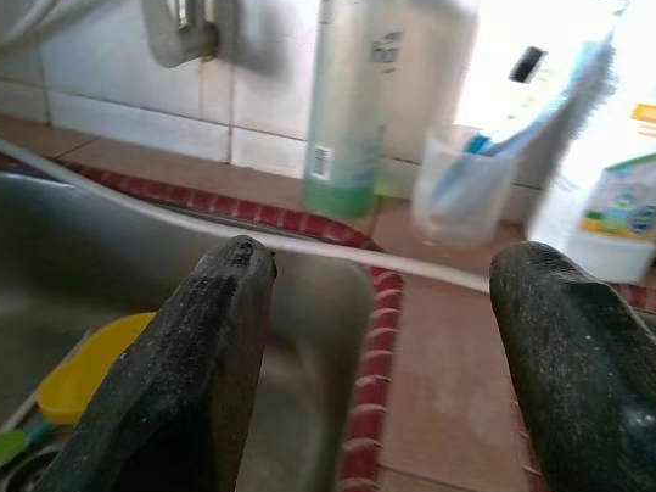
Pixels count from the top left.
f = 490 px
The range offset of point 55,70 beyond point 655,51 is 0.17 m.
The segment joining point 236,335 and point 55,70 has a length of 0.49 m.
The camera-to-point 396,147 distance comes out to 0.43 m.
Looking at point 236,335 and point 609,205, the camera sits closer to point 236,335.
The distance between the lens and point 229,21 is 0.40 m.
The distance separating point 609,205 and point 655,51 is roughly 0.10 m.
